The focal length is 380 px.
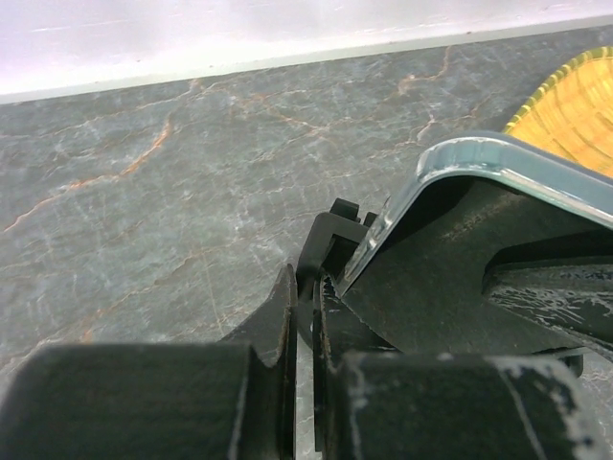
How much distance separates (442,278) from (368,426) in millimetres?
90

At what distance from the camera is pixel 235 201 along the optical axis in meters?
0.353

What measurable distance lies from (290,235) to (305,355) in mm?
246

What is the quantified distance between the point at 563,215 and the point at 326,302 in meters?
0.061

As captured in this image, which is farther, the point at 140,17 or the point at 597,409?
the point at 140,17

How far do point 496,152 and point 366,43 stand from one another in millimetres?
441

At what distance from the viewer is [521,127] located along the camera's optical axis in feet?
1.210

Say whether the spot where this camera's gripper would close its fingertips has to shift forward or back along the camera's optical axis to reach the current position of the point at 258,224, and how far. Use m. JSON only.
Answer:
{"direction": "forward", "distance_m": 0.194}

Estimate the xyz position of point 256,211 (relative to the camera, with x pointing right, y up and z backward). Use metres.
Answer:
(-0.052, 0.019, -0.349)

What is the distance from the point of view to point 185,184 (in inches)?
14.10

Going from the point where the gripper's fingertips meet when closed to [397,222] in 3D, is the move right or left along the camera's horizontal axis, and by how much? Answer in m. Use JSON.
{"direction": "right", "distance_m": 0.023}

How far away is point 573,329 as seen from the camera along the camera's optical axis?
91 mm

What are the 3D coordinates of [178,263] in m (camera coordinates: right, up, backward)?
(-0.116, -0.028, -0.325)

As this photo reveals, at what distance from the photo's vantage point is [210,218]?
0.344m

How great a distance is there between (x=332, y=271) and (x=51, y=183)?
0.334 meters

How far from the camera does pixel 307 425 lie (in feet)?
0.357

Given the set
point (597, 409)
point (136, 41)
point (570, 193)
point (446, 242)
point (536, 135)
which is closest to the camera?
point (570, 193)

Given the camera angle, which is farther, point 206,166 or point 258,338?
point 206,166

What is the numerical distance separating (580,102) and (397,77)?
0.663 feet

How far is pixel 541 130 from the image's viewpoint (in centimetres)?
37.6

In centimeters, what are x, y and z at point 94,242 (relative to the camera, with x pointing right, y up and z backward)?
(-19.2, -1.0, -32.9)

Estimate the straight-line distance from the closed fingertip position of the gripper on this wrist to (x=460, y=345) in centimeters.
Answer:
6.1

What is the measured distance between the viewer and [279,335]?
8.4 cm

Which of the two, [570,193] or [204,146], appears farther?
[204,146]

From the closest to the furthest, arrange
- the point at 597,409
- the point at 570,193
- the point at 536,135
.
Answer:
the point at 570,193
the point at 597,409
the point at 536,135

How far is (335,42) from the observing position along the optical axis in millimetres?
453

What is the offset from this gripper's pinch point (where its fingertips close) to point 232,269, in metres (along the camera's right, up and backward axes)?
(-0.067, -0.015, -0.175)
